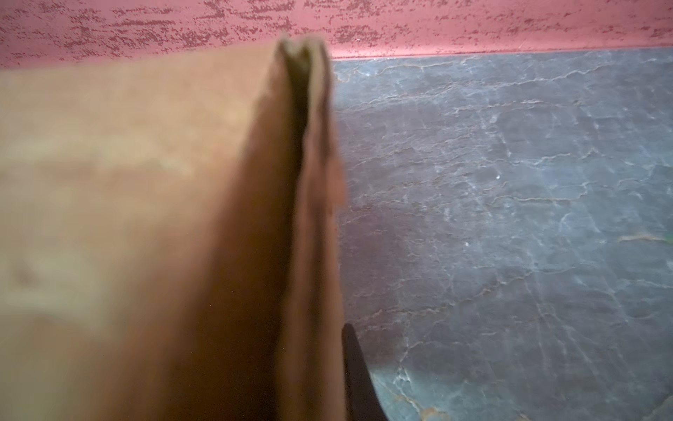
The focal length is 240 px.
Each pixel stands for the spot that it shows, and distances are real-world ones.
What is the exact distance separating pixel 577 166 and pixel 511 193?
58 millimetres

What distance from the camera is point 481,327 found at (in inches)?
5.90

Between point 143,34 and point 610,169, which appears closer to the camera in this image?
point 610,169

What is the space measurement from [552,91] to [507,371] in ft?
0.759

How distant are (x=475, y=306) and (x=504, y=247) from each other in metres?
0.047

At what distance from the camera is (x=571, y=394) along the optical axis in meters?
0.132

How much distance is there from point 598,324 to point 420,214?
0.392 ft

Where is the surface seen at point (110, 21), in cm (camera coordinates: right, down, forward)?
(-28.1, -21.7, 29.7)

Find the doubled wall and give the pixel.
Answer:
(305, 218)

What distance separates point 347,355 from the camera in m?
0.076

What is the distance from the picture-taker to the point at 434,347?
0.486 feet

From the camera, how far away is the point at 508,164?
0.195 m

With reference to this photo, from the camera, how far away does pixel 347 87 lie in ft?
0.833

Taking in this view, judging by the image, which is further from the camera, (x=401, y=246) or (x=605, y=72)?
(x=605, y=72)

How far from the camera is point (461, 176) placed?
0.640ft

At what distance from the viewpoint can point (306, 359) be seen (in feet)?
0.352

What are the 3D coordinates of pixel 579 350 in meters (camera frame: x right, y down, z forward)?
(0.147, 0.080, 0.139)
